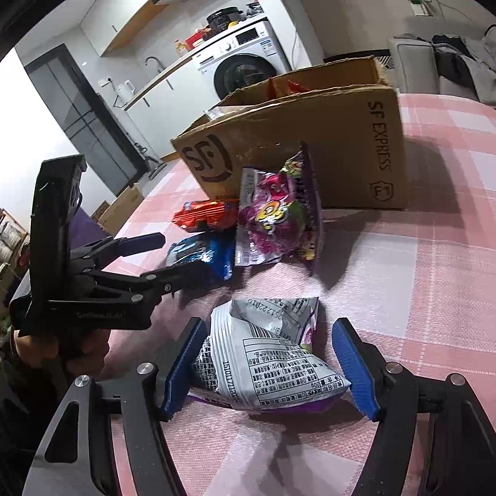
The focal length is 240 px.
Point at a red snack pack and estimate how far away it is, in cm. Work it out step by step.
Pixel: (198, 216)
Endpoints: (204, 200), (206, 231)
Size in pixels = √((206 - 204)² + (231 - 200)²) = 31 px
True size ≈ 2.7 cm
Depth = focal length × true size / size in pixels = 240 × 2.7 / 31 = 20.9 cm
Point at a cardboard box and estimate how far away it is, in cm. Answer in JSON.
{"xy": [348, 119], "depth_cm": 12.7}
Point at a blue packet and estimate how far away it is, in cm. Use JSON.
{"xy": [215, 248], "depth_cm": 19.3}
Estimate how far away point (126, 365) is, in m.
0.197
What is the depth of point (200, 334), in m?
0.114
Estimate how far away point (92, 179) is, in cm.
142.5
